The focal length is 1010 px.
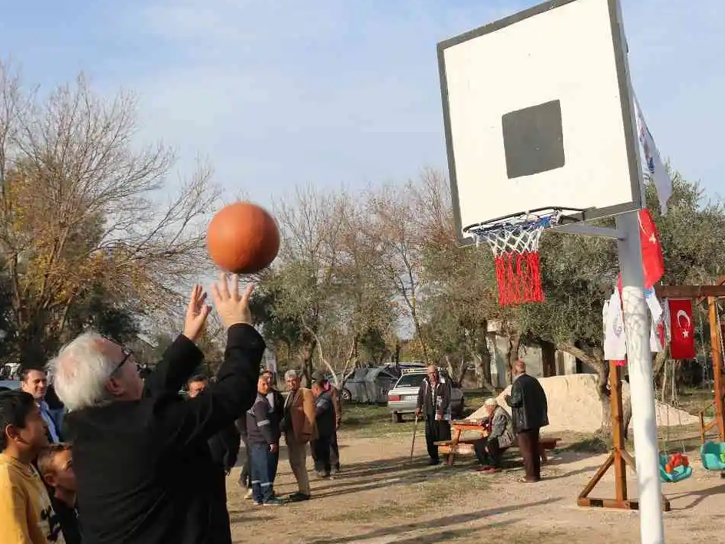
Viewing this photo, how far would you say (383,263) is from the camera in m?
36.9

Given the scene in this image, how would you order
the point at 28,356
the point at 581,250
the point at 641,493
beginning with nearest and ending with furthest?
the point at 641,493 < the point at 581,250 < the point at 28,356

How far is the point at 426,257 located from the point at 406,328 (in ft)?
21.3

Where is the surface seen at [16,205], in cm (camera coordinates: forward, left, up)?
(2772, 961, 186)

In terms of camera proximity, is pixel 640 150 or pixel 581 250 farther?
pixel 581 250

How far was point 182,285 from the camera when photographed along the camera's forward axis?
2864cm

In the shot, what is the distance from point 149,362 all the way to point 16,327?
684 centimetres

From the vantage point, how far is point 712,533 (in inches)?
399

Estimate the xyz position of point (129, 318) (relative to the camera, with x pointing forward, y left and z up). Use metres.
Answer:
(36.35, 8.48, -1.67)

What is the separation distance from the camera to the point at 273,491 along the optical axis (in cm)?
1404

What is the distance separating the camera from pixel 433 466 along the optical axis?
56.7ft

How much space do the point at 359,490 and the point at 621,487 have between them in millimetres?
4151

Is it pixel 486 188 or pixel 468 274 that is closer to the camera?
pixel 486 188

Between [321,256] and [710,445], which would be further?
[321,256]

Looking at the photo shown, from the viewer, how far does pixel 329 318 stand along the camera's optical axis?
35895 mm

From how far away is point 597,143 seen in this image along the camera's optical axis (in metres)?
5.95

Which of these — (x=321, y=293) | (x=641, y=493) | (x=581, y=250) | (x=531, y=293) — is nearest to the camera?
(x=641, y=493)

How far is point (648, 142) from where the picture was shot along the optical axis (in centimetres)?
622

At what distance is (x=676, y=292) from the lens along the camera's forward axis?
13799 millimetres

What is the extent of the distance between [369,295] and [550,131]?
29.5 meters

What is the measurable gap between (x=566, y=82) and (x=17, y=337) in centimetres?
2659

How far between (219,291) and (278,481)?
43.6 ft

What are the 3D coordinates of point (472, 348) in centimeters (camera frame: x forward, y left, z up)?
(3457, -378, -263)
